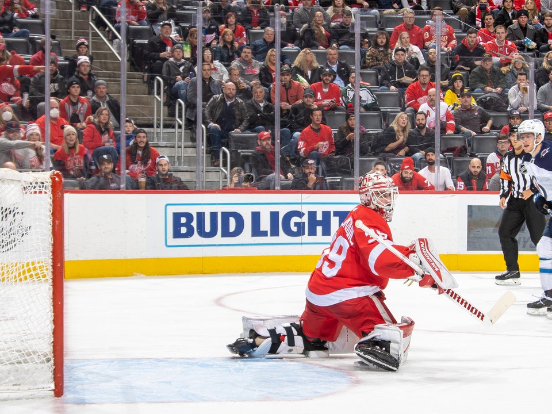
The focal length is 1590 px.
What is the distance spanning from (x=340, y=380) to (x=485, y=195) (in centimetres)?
1106

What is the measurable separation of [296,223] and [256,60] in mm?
1890

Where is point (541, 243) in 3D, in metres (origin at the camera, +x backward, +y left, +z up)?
(-11.80, -1.97, -0.27)

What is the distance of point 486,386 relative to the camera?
721 centimetres

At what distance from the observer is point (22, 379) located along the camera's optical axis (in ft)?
23.4

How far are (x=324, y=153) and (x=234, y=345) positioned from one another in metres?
9.41

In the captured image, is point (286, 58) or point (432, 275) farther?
point (286, 58)

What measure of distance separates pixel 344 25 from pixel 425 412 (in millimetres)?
12037

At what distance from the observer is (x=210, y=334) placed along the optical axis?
394 inches

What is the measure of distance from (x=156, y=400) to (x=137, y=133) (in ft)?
33.1

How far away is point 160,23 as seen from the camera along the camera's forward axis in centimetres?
1701

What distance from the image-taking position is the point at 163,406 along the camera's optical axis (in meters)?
6.41

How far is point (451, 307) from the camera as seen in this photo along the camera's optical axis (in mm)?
12684

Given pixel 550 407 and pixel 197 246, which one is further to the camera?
pixel 197 246

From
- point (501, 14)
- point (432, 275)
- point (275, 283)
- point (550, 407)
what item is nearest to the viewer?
point (550, 407)

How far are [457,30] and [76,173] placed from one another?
17.0 feet

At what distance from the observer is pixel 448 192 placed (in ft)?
59.7

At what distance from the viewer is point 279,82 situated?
17409 millimetres

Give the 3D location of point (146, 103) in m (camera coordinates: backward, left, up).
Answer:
(-16.64, 1.35, 1.08)

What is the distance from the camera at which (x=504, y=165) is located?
14.3m

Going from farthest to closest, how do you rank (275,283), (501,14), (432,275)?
(501,14) → (275,283) → (432,275)

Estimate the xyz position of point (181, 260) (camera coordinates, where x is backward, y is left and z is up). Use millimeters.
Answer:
(-17181, 1013, -573)

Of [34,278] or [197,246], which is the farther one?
[197,246]
